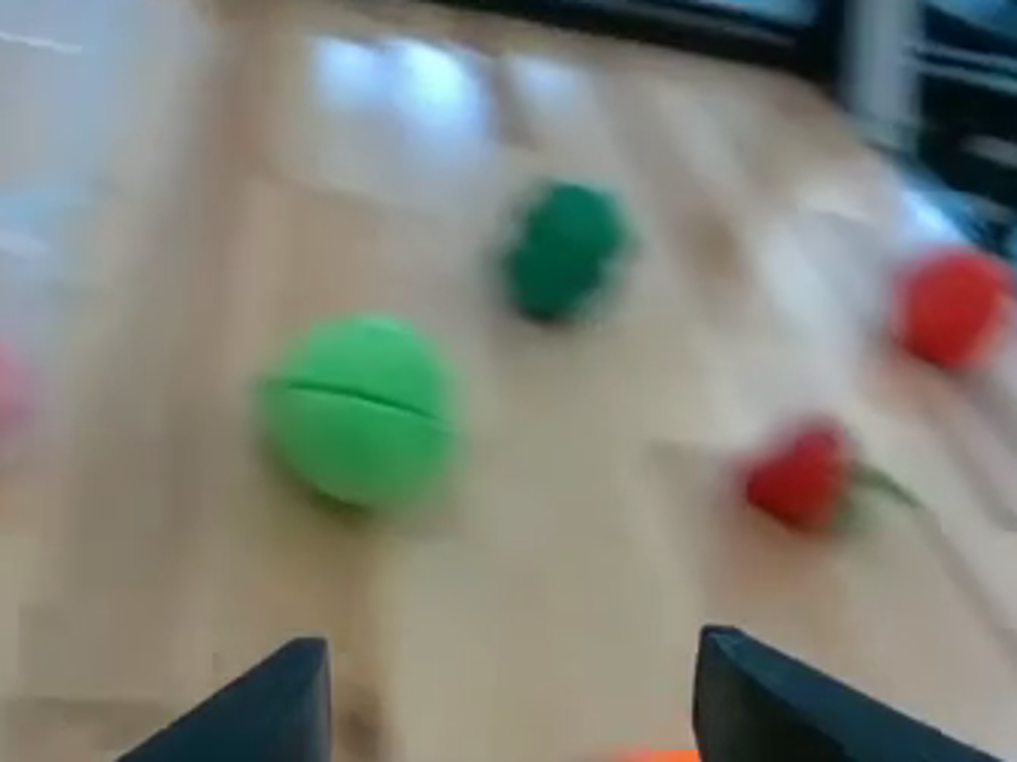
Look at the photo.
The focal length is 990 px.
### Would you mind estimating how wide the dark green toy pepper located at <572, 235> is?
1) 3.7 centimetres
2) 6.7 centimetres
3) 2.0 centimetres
1

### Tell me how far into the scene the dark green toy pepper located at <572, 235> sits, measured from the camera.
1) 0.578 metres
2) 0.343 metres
2

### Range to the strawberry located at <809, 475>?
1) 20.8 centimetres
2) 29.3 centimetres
2

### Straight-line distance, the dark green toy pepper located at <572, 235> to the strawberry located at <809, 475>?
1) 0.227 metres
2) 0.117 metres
2

